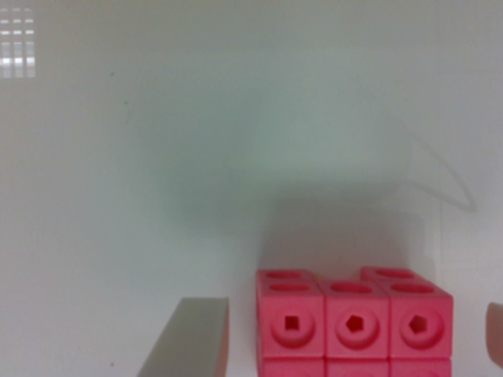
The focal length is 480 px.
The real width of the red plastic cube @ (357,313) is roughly 0.019 m.
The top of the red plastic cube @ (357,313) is 0.038 m above the table.
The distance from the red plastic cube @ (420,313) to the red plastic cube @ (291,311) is 0.039 m.
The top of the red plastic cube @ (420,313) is 0.038 m above the table.
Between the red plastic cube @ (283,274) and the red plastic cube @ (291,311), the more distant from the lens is the red plastic cube @ (283,274).
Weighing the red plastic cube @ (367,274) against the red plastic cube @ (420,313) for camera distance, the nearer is the red plastic cube @ (420,313).
